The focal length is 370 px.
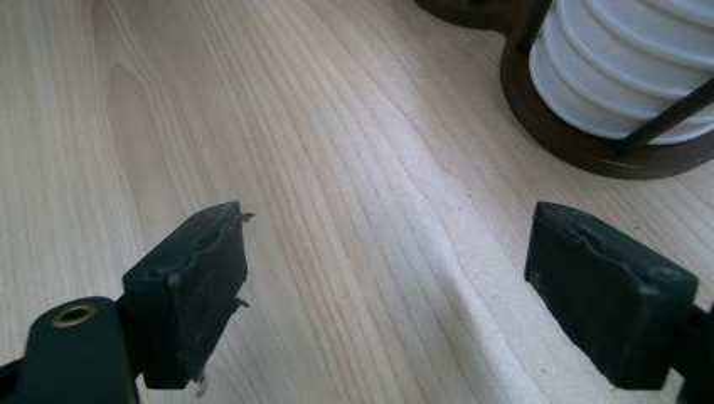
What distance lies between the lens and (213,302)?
0.075m

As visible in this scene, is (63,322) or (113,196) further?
(113,196)

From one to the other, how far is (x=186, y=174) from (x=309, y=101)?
7.1 centimetres

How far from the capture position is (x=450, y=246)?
15.6 cm

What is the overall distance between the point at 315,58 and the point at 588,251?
0.169 meters

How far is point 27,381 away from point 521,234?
15.7 centimetres

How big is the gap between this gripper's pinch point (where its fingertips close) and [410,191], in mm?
58

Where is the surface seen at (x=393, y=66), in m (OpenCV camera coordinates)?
(0.019, -0.071, 0.193)

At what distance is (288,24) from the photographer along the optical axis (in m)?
0.210

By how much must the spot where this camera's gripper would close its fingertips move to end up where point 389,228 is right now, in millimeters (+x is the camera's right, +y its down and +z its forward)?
(6, 5, 49)

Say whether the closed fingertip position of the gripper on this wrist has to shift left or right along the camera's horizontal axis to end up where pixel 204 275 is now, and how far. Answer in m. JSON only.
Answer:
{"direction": "left", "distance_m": 0.038}

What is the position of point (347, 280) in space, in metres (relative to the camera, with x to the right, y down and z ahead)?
(-0.004, 0.033, 0.154)

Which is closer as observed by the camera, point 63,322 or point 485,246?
point 63,322

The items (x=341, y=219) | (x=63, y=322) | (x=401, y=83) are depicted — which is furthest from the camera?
(x=401, y=83)

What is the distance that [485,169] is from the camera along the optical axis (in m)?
0.168

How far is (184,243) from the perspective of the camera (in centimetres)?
7.2

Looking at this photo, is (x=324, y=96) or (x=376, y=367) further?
(x=324, y=96)

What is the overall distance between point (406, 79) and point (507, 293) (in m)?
0.114

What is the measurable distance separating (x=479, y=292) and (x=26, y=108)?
25.5cm

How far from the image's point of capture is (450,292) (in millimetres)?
149

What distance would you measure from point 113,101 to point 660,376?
246 mm

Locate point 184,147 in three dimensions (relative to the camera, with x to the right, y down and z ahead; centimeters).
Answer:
(-8.7, -2.8, 18.5)

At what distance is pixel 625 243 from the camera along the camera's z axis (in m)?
0.071

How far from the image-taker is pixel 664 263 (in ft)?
0.211

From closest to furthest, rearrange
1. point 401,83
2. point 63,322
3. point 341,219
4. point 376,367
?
point 63,322, point 376,367, point 341,219, point 401,83

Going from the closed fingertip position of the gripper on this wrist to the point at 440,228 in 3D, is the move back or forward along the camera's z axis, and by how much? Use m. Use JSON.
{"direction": "forward", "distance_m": 0.047}

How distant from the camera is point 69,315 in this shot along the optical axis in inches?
2.50
